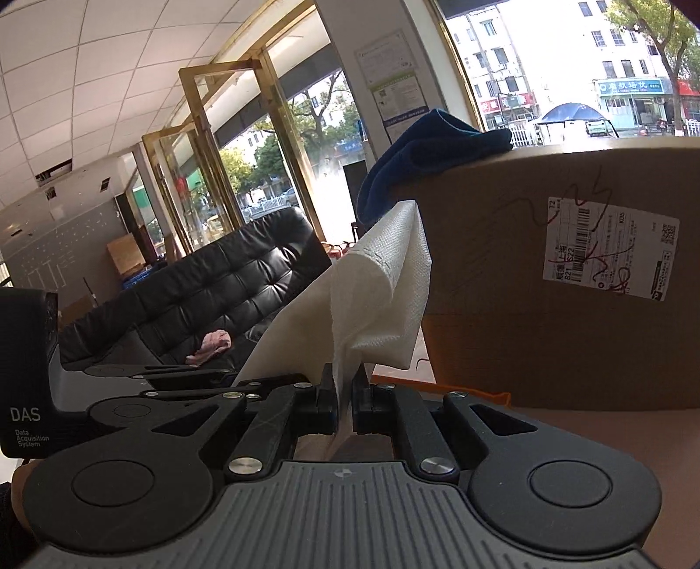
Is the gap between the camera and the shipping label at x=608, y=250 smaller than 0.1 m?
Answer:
no
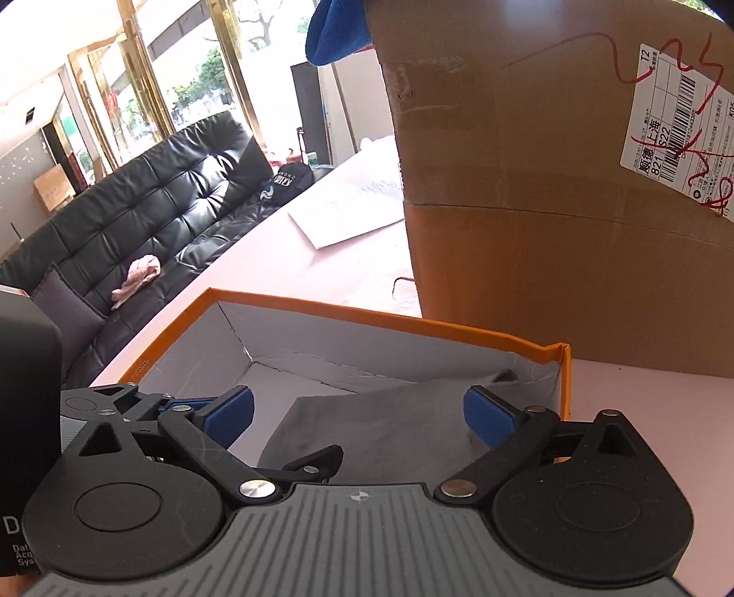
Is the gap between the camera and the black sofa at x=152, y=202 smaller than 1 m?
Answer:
no
